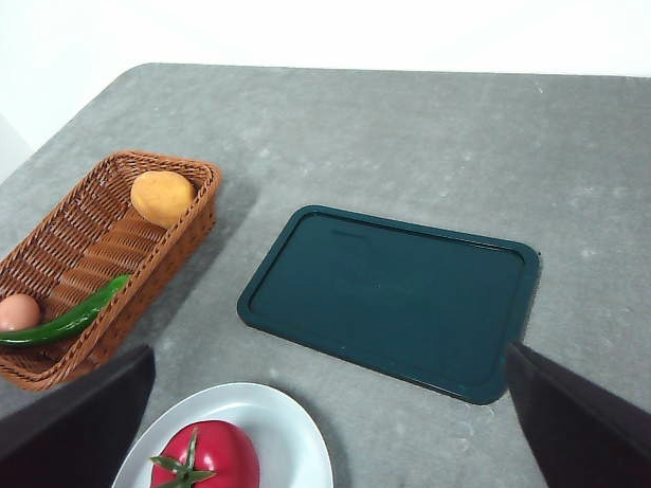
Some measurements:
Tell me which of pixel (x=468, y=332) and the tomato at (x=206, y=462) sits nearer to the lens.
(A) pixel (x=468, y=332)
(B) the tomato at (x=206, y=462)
B
